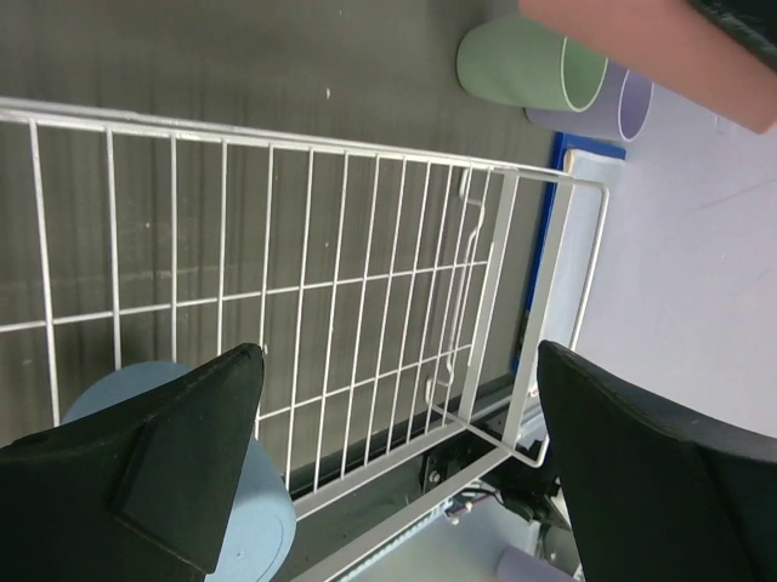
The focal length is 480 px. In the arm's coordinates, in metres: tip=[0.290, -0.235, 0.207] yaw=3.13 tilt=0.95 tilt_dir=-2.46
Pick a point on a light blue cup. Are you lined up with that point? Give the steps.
Light blue cup: at (262, 520)
Spot straight below the gripper: (161, 254)
Offset right in the picture ~ -0.030 m (measured in the arm's xy plane; from this camera angle, the point appears right of the landing spot)
Offset up in the picture ~ -0.075 m
Picture right, in the arm's axes = (cos(yaw), sin(yaw)) = (cos(3.13), sin(3.13)) = (-1.000, 0.012)
Picture up, in the arm's axes = (-sin(yaw), cos(yaw)) = (-0.012, -1.000)
Move = offset right * picture right + offset up * picture up = -0.030 * (-1.000, 0.012) + (-0.075) * (-0.012, -1.000) = (0.031, 0.075) m
Goal = tip + move = (0.290, -0.235) + (0.031, 0.075) = (0.321, -0.160) m
Length of the move = sqrt(0.031**2 + 0.075**2) = 0.081 m
Lined up (within 0.02 m)? 0.081 >= 0.02, so no
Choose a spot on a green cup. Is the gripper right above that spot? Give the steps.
Green cup: at (514, 61)
Spot straight below the gripper: (161, 254)
Offset right in the picture ~ 0.253 m
Offset up in the picture ~ 0.117 m
Picture right, in the arm's axes = (cos(yaw), sin(yaw)) = (cos(3.13), sin(3.13)) = (-1.000, 0.012)
Picture up, in the arm's axes = (-sin(yaw), cos(yaw)) = (-0.012, -1.000)
Move = offset right * picture right + offset up * picture up = 0.253 * (-1.000, 0.012) + 0.117 * (-0.012, -1.000) = (-0.254, -0.114) m
Goal = tip + move = (0.290, -0.235) + (-0.254, -0.114) = (0.036, -0.349) m
Length of the move = sqrt((-0.254)**2 + (-0.114)**2) = 0.278 m
Lined up (within 0.02 m)? 0.278 >= 0.02, so no
